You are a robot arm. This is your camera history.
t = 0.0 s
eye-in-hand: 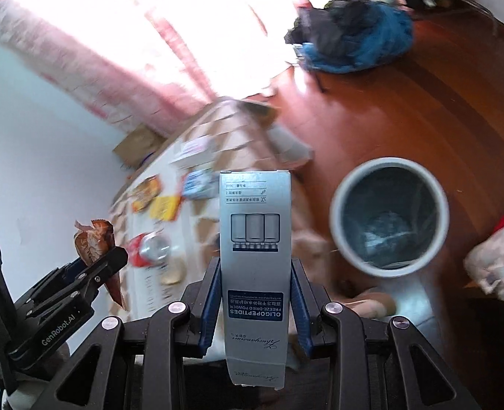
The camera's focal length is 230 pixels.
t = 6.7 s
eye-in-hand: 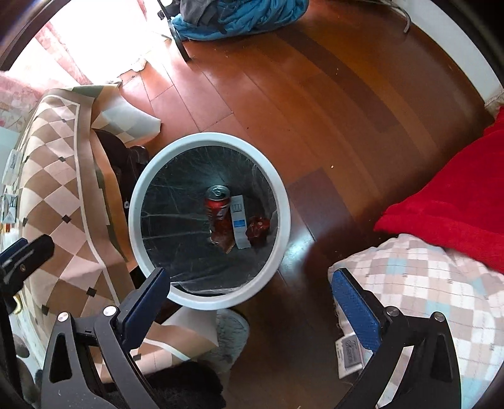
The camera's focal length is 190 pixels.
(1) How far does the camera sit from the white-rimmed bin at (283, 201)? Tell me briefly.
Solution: Depth: 0.233 m.
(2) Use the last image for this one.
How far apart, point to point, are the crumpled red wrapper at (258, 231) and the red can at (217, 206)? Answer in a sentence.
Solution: It's about 0.112 m.
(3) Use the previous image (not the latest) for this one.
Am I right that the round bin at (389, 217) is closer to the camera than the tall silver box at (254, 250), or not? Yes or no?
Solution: No.
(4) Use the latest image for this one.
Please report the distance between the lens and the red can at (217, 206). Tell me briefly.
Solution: Approximately 0.417 m.
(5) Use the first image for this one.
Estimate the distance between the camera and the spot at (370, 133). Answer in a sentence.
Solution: The camera is 0.764 m from the spot at (370, 133).
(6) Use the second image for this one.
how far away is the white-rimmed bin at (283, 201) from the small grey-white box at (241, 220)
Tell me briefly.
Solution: roughly 0.236 m
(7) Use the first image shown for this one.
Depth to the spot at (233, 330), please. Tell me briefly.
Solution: Close to 0.104 m.
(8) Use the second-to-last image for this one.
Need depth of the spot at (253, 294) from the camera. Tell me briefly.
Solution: Depth: 0.101 m.
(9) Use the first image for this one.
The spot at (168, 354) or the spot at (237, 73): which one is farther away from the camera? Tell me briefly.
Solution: The spot at (237, 73), by depth.
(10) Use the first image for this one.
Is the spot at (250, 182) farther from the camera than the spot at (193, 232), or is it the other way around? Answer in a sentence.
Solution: The more distant is the spot at (193, 232).
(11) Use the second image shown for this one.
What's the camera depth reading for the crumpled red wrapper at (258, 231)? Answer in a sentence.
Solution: That's 0.454 m.
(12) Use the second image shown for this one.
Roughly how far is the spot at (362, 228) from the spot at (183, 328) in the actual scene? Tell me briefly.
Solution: Close to 0.486 m.
